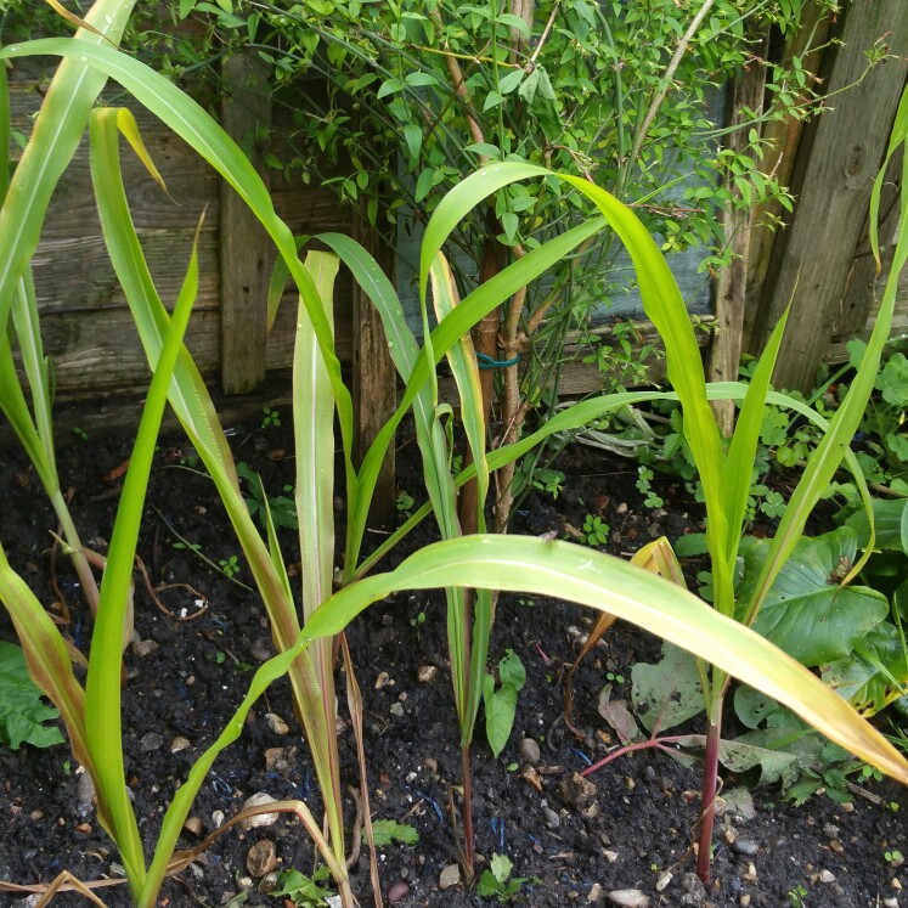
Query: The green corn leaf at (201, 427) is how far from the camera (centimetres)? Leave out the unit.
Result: 100.3
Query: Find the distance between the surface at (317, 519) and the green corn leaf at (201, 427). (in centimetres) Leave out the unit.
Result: 12.6
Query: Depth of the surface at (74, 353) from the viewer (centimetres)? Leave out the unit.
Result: 137.0
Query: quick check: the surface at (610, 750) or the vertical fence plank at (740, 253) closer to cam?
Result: surface at (610, 750)
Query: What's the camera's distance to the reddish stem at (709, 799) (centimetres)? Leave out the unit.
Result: 111.8
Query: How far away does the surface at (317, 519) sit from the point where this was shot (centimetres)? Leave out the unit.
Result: 106.8
